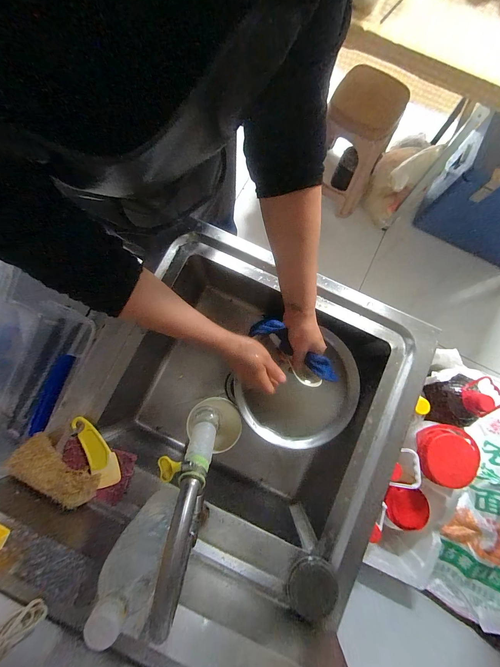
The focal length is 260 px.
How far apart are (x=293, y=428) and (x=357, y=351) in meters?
0.222

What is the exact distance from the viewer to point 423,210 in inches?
51.77

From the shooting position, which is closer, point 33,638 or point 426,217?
point 33,638

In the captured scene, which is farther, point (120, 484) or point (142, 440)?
point (142, 440)

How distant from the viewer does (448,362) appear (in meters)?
0.787

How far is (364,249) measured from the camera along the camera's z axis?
141.1 cm

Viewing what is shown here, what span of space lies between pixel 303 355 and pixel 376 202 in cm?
118.1

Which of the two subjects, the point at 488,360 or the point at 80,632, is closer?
the point at 80,632

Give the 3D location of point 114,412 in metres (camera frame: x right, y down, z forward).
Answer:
(-0.312, 0.181, 0.613)

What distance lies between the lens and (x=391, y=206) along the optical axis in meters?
1.239

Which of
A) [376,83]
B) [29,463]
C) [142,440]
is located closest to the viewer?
[29,463]

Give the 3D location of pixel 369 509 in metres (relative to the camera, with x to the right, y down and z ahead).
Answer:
(0.215, 0.312, 0.470)

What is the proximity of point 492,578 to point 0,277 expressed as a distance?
1.580 meters

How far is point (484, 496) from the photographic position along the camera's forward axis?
85.8 centimetres

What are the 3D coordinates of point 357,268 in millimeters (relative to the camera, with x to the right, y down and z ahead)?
(596, -363, 1436)

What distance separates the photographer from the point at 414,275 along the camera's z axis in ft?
4.708

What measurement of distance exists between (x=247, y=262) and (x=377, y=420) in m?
0.399

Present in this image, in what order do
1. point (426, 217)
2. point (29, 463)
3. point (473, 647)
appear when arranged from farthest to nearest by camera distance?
point (426, 217) → point (473, 647) → point (29, 463)

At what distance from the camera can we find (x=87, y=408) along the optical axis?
480 millimetres

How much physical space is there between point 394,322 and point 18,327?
2.377 feet

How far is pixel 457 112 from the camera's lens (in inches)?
44.25

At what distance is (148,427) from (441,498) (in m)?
0.853

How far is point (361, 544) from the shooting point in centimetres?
45.9
